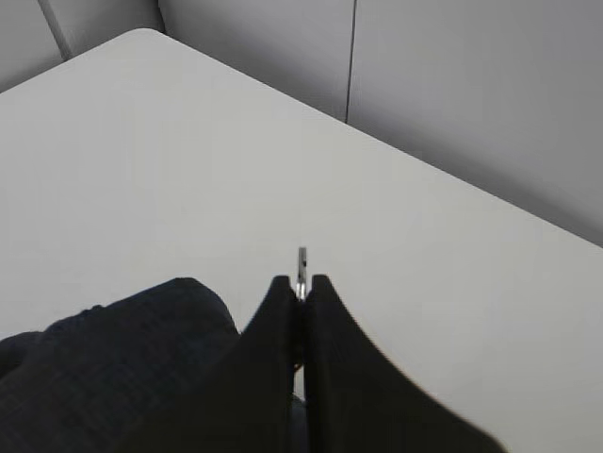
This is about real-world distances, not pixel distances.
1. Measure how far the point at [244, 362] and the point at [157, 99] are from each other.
The Euclidean distance from the point at [244, 362] to the point at [157, 99] measures 543 mm.
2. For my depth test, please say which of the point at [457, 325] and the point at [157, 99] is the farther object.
Comparing the point at [457, 325] with the point at [157, 99], the object at greater depth is the point at [157, 99].
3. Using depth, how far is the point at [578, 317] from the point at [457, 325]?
In the real scene, the point at [578, 317] and the point at [457, 325] are separated by 98 mm, point to point.
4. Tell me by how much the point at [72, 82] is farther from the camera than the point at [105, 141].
The depth of the point at [72, 82] minus the depth of the point at [105, 141] comes out to 82 mm.
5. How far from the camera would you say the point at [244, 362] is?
Along the camera's viewing axis, the point at [244, 362] is 79 mm out.
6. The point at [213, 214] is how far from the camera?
The point at [213, 214] is at a depth of 439 mm.
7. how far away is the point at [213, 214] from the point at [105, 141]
distance from the point at [105, 141] to the point at [213, 214] is roughly 174 mm
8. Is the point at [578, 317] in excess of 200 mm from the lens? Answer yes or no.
yes
